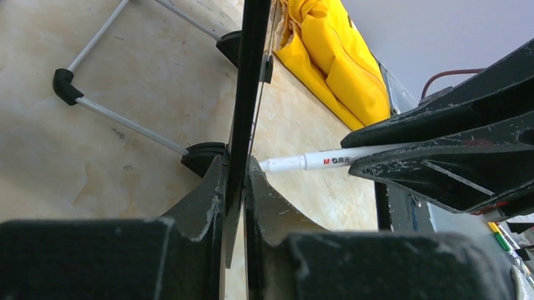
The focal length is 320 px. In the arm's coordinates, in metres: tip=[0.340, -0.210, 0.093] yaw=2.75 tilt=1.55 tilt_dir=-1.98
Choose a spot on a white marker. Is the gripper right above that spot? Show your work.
White marker: at (328, 159)
Where the gripper would land: (156, 222)
Offset right in the picture: about 0.054 m
Offset up in the picture: about 0.016 m
Picture right, in the arm's axes = (cos(yaw), sin(yaw)) = (cos(2.75), sin(2.75)) = (-0.924, 0.382)
Picture up, in the arm's axes = (-sin(yaw), cos(yaw)) = (-0.382, -0.924)
Move = offset right * picture right + offset up * picture up = 0.054 * (-0.924, 0.382) + 0.016 * (-0.382, -0.924) = (-0.056, 0.006) m
Target = tip + move = (0.340, -0.210) + (-0.056, 0.006) = (0.284, -0.204) m
Length of the move = sqrt((-0.056)^2 + 0.006^2) = 0.056 m
Lined up (within 0.02 m)? 0.056 >= 0.02, so no
